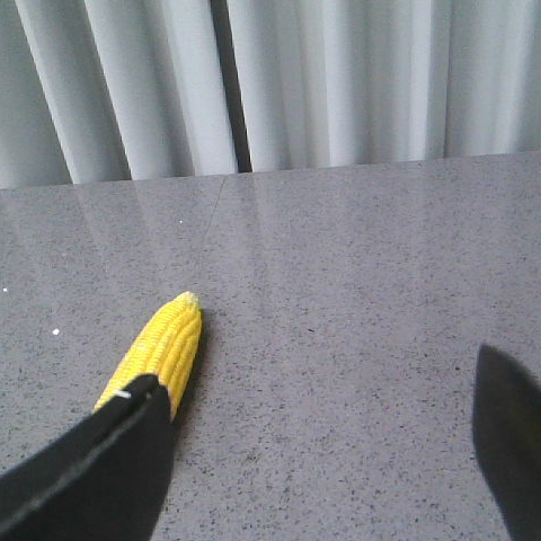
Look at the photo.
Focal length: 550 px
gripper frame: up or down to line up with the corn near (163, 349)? down
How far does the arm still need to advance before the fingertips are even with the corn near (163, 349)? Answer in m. 0.257 m
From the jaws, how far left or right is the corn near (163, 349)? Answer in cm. 11.4 cm left
